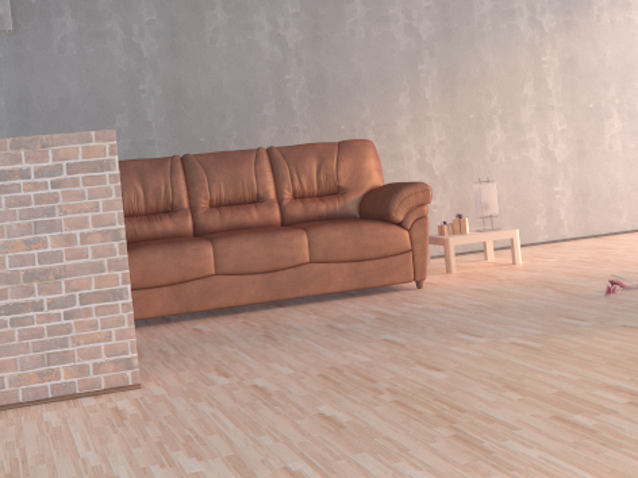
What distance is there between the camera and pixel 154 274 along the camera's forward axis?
690 cm

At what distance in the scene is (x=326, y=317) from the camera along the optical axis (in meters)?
6.51

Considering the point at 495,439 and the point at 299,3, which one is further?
the point at 299,3

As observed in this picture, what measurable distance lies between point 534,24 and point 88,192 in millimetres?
5359

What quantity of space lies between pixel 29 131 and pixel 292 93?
1865mm

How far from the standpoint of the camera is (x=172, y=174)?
25.2 ft

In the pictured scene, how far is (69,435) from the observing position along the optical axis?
426 centimetres

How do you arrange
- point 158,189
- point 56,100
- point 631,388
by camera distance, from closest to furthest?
1. point 631,388
2. point 158,189
3. point 56,100

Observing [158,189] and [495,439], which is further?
[158,189]

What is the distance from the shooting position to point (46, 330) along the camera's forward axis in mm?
4912

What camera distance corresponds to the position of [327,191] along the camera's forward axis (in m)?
7.91

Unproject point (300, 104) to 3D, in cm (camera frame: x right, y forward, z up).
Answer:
(-13, 889, 100)

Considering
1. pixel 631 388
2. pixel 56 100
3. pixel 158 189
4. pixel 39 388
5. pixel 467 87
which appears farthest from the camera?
pixel 467 87

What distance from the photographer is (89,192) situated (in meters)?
4.93

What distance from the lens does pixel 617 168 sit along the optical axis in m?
9.59

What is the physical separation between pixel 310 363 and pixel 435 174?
4276mm

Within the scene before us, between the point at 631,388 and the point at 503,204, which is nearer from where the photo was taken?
the point at 631,388

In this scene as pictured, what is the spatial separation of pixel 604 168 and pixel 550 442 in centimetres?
649

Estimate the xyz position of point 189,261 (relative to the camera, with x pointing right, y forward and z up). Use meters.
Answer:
(-0.73, 6.95, -0.12)

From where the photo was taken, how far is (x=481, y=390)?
4191 millimetres

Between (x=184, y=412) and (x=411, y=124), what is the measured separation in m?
5.07

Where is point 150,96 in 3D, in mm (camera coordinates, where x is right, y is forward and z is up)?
(-1185, 8610, 1015)

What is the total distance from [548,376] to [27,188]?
216cm
